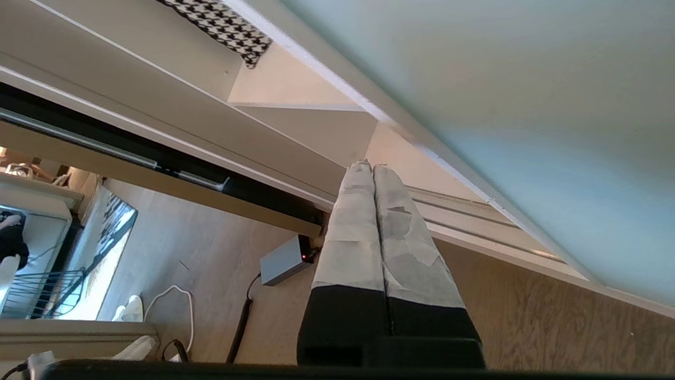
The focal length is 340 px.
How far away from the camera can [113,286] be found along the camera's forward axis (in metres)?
2.31

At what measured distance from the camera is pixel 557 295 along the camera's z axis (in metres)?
0.68

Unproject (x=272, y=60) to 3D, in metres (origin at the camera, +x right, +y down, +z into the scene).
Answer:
(-0.127, -0.251, 0.651)

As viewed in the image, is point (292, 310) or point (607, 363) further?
point (292, 310)

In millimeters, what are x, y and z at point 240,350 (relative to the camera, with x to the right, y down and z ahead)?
(-367, 590, 1266)

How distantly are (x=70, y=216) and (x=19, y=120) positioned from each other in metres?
3.24

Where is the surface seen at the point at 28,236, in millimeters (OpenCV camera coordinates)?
(-2740, 389, 2984)

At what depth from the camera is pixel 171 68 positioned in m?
0.68

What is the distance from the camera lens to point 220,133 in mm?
779

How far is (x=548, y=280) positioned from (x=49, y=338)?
1.99 metres

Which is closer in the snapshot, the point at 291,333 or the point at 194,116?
the point at 194,116

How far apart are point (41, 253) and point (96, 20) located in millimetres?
3396

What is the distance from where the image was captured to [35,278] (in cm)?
293.8

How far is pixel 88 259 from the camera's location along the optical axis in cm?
285.9

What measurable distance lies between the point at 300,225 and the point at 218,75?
540mm

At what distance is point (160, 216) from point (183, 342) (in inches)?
35.40

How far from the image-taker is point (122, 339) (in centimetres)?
170.9

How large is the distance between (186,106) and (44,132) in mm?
269

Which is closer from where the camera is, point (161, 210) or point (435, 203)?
point (435, 203)

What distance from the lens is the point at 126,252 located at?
2.34m

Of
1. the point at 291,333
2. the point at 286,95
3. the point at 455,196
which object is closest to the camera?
the point at 286,95

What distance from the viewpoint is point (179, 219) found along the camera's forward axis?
1.95 metres

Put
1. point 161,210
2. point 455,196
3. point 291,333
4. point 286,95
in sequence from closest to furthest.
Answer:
point 286,95
point 455,196
point 291,333
point 161,210
